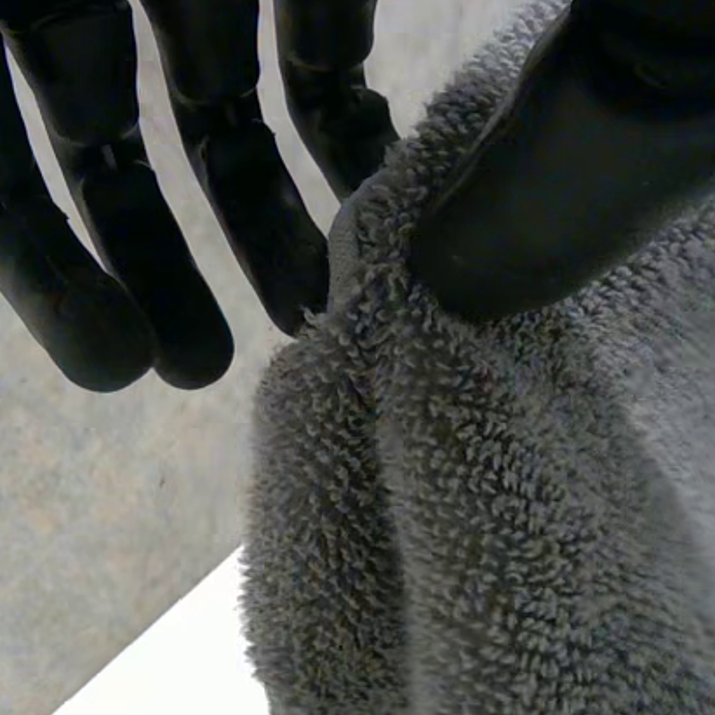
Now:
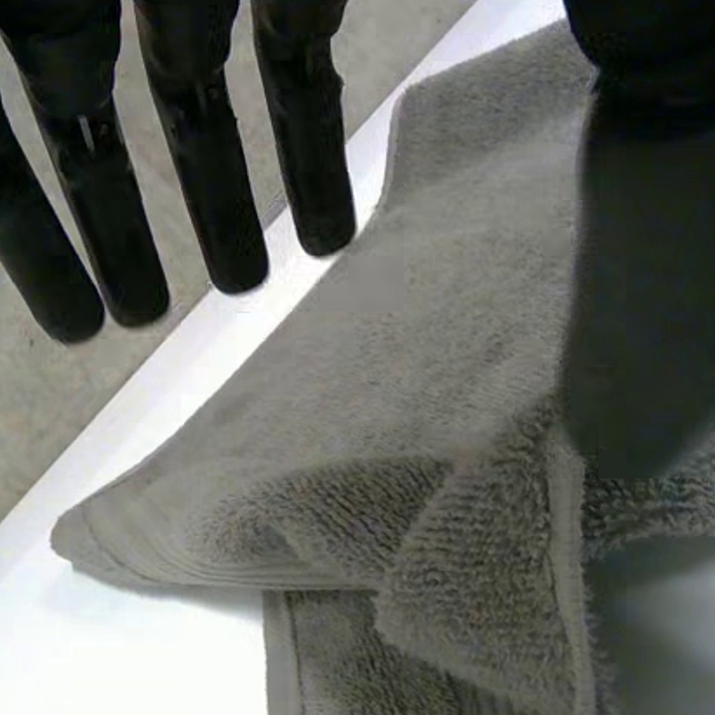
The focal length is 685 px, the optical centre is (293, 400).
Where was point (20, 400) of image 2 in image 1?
[139, 543]
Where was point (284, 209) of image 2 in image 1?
hidden
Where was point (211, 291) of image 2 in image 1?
hidden
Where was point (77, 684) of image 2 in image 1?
out of view
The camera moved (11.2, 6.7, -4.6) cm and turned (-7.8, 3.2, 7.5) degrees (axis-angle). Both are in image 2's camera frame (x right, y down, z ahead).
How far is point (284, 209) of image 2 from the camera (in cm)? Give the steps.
In image 1: hidden, so can't triangulate
Estimated depth ≈ 77.7 cm
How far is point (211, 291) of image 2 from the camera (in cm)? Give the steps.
In image 1: hidden, so can't triangulate
Estimated depth ≈ 74.9 cm
